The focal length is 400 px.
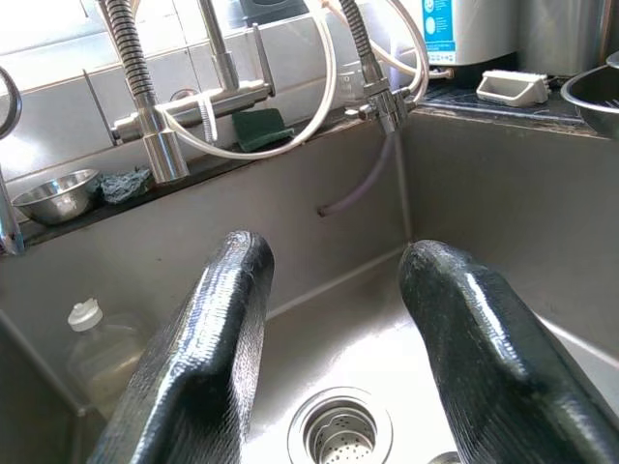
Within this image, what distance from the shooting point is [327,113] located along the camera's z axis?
1.614 feet

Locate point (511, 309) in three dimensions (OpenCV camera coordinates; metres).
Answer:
(0.033, 0.013, 0.065)

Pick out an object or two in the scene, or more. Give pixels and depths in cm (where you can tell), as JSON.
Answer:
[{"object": "clear plastic bottle", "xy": [96, 350]}, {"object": "drain", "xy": [339, 433], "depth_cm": 41.1}]

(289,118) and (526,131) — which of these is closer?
(526,131)

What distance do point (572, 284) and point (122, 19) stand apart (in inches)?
17.58

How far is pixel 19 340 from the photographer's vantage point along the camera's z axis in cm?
41.4

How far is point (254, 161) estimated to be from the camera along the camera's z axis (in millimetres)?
465

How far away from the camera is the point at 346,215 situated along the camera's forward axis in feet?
1.820

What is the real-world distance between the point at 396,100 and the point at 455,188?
0.493ft

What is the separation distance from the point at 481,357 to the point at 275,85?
49.5 centimetres

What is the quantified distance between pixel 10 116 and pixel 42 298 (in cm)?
18.9

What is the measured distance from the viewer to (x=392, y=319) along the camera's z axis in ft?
1.687

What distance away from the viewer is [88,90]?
1.362ft

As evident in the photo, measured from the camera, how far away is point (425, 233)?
57.4 cm

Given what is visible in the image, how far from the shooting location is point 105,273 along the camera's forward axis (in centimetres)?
43.6

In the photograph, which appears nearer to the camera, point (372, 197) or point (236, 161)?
point (236, 161)

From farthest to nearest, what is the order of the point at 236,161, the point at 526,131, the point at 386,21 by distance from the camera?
the point at 386,21, the point at 236,161, the point at 526,131

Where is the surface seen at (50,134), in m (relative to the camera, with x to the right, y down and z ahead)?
(-0.282, -0.104, 0.415)
